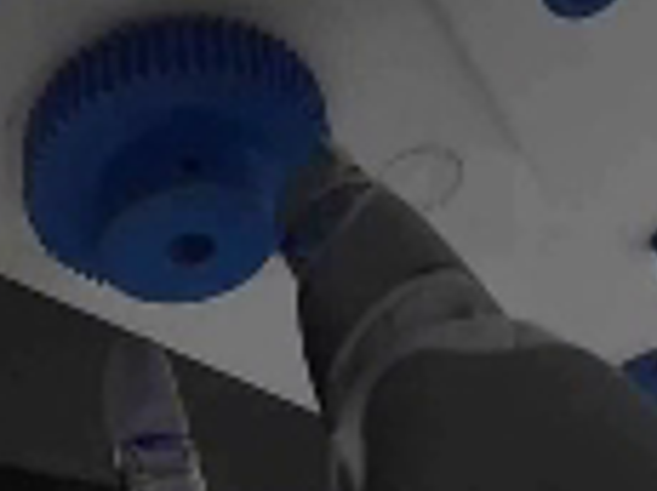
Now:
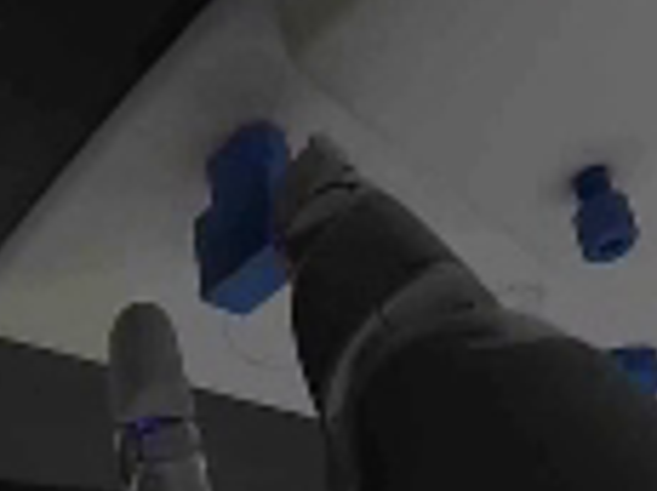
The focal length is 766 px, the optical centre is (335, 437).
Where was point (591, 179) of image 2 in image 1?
out of view
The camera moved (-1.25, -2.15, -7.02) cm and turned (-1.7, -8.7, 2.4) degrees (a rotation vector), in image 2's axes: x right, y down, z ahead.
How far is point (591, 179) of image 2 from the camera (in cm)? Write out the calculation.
Same point in image 1: out of view, so can't triangulate
Depth ≈ 15.9 cm
